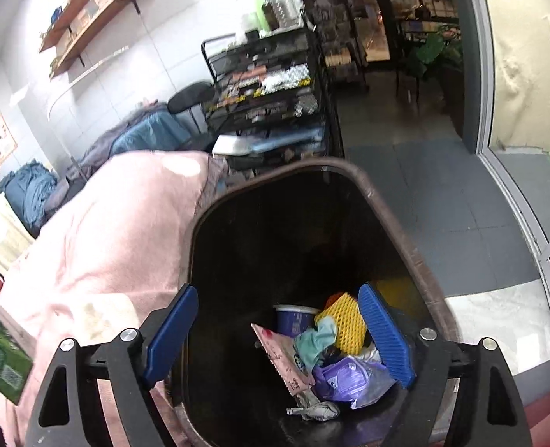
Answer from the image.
The dark brown trash bin @ [417, 262] and the pink wrapper @ [285, 357]: which one is nearer to the camera?
dark brown trash bin
How far is the spot at pixel [405, 289] from me, looking through this camera, in cm? Roughly is fine. Digits only.
17
What's the camera depth reading for the teal cloth @ [314, 341], in cm? Roughly is fine. Digits only.
33
What's the distance from my viewpoint to the purple bag @ [347, 377], in cm? Roughly is fine. Digits only.
26
If you measured straight from the pink wrapper @ [285, 357] to the pink blanket @ [117, 252] with a ruler, what would you get, in cm? Roughly is fine. Digits only.
22
